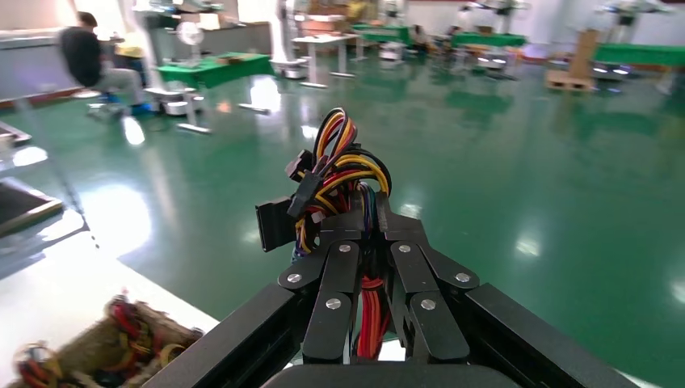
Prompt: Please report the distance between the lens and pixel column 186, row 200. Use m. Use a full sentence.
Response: Pixel column 186, row 200 lies at roughly 2.624m from the camera.

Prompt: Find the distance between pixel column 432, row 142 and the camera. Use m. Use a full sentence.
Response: In camera coordinates, pixel column 432, row 142 has a depth of 3.463m.

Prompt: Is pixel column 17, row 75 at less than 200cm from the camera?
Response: no

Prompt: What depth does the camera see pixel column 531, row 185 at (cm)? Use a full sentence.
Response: Measured from the camera, pixel column 531, row 185 is 270.5cm away.

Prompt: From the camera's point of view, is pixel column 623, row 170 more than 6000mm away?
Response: no

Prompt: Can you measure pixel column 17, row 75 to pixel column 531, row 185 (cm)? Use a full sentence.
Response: Pixel column 531, row 185 lies at a distance from pixel column 17, row 75 of about 571.5cm.

